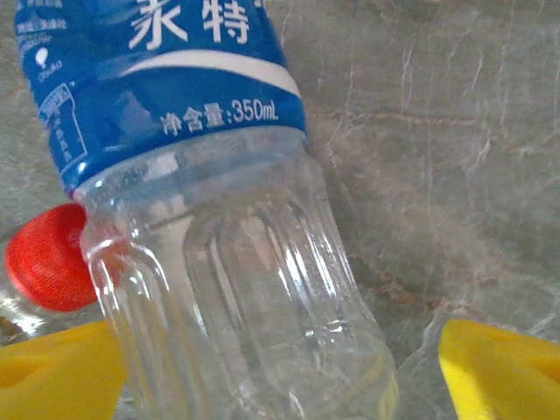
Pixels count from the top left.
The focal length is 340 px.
**To get the tool pointing straight at the red cap near (44, 258), which way do I go and by how much? Tell me briefly.**
Shift 2.5 in left and 0.8 in up.

**How much more forward travel do the fingers need to be level with the red cap near (44, 258)? Tell me briefly.**
The red cap near (44, 258): 0.3 in.

